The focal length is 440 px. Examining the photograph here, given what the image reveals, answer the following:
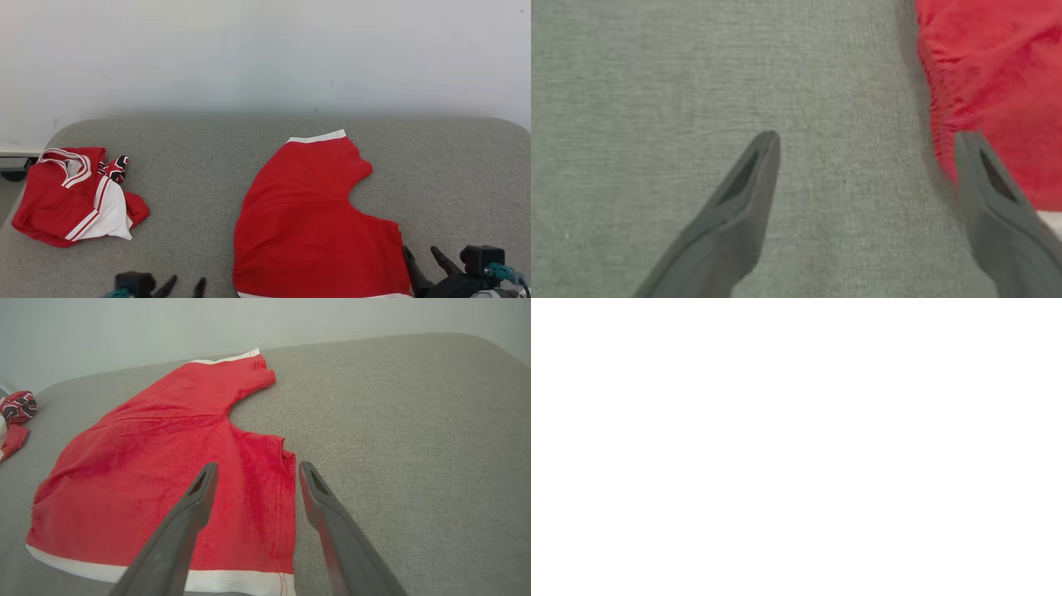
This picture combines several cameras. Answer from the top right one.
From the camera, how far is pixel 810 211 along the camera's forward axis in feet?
0.590

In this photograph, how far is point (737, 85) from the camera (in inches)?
7.54

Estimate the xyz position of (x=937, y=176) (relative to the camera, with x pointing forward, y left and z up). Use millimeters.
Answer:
(189, -63, -13)

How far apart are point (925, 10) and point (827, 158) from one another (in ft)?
0.267

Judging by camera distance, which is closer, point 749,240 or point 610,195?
point 749,240

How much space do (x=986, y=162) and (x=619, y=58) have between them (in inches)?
6.25

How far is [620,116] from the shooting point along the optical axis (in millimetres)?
182

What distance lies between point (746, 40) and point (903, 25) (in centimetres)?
8.0

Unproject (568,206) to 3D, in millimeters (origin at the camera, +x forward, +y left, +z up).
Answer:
(170, 80, -20)

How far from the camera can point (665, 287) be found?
0.231 ft

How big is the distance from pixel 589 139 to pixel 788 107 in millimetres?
78

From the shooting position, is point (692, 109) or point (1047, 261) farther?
point (692, 109)

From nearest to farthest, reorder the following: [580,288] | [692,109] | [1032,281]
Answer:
1. [1032,281]
2. [580,288]
3. [692,109]

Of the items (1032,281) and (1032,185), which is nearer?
(1032,281)

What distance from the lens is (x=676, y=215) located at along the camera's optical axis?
17.4 centimetres

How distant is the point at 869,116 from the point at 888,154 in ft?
0.063

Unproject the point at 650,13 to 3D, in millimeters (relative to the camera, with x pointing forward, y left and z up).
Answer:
(201, 65, 61)

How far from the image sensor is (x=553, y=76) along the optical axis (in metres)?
0.185

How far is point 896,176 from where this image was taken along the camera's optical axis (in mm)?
187

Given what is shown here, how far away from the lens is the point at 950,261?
0.598 ft

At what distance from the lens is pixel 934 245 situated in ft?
0.599

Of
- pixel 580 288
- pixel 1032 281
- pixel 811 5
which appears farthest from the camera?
pixel 811 5

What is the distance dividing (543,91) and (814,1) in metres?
0.123
